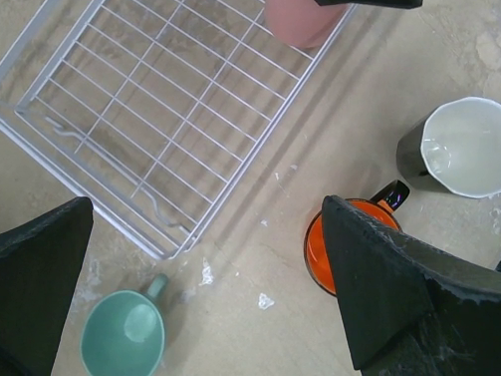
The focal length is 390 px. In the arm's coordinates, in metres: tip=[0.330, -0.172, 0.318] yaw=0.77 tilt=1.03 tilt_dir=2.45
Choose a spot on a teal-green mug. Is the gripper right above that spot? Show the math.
Teal-green mug: pixel (124, 333)
Going straight down, the gripper lands at: (262, 211)
Error right in the picture ~ -0.156 m
Error up in the picture ~ -0.136 m
Picture right, in the arm's axes = (cos(yaw), sin(yaw)) = (cos(0.77), sin(0.77)) = (0.718, 0.696)
Picture up, in the arm's axes = (-sin(yaw), cos(yaw)) = (-0.696, 0.718)
Move = error right * picture right + error up * picture up = -0.156 * (0.718, 0.696) + (-0.136) * (-0.696, 0.718) = (-0.017, -0.206) m
Target = tip + move = (0.330, -0.172) + (-0.017, -0.206) = (0.313, -0.378) m
Length of the move = sqrt((-0.017)**2 + (-0.206)**2) = 0.207 m
Lined up (within 0.02 m)? 0.207 >= 0.02, so no
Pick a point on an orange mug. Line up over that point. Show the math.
Orange mug: pixel (382, 205)
Going straight down, the gripper lands at: (262, 211)
Error right in the picture ~ 0.116 m
Error up in the picture ~ 0.005 m
Picture right, in the arm's axes = (cos(yaw), sin(yaw)) = (cos(0.77), sin(0.77)) = (0.718, 0.696)
Picture up, in the arm's axes = (-sin(yaw), cos(yaw)) = (-0.696, 0.718)
Move = error right * picture right + error up * picture up = 0.116 * (0.718, 0.696) + 0.005 * (-0.696, 0.718) = (0.080, 0.084) m
Target = tip + move = (0.330, -0.172) + (0.080, 0.084) = (0.410, -0.088) m
Length of the move = sqrt(0.080**2 + 0.084**2) = 0.116 m
Lined up already (within 0.02 m)? 0.116 >= 0.02, so no
